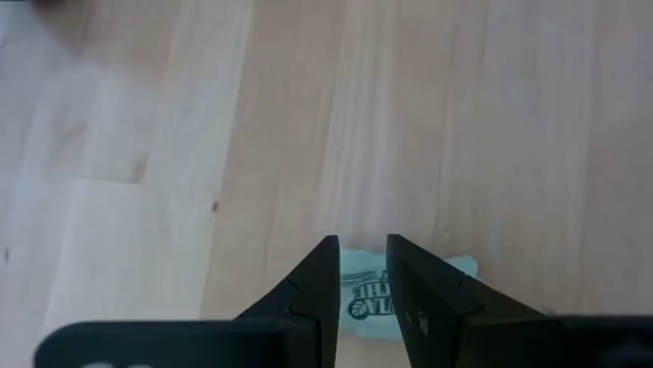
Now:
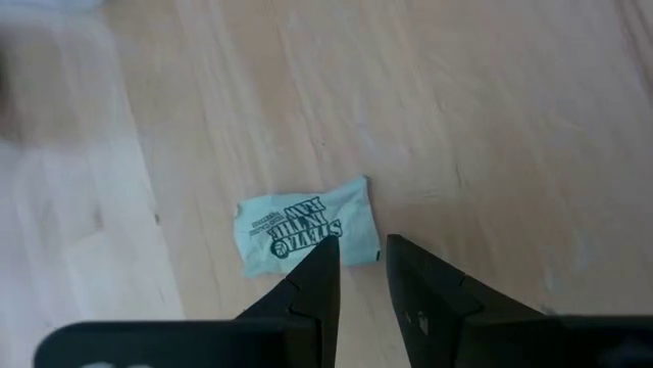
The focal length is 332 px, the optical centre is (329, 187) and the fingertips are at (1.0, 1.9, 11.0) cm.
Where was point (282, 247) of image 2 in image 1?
[360, 308]
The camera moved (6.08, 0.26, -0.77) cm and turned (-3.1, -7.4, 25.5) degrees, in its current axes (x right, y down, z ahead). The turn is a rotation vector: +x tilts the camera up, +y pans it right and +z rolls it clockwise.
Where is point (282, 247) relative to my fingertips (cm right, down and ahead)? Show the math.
Same point in image 1: (360, 308)
Lens distortion: small
With the camera's turn undone = (360, 308) rotated by (3.1, 7.4, -25.5) degrees = (448, 257)
Disparity in x = 448 - 282 = 166 px
Pixels from centre = 448 - 329 = 119 px
Depth = (focal length * move right - pixels from centre * move ahead) / disparity = (332 * 6.08 - 119 * (-0.77)) / 166 = (2018.56 - (-91.63)) / 166 = 2110.19 / 166 = 12.7 cm
Right of the camera = (x - centre x) * depth / focal length = (282 - 329) * 12.7 / 332 = -1.8 cm
Down from the camera = (y - centre y) * depth / focal length = (247 - 187) * 12.7 / 332 = 2.3 cm
From the fingertips = (right, down, depth) - fingertips = (-1.8, 2.3, 12.7) - (1.0, 1.9, 11.0) = (-2.8, 0.4, 1.7) cm
Between the fingers? maybe
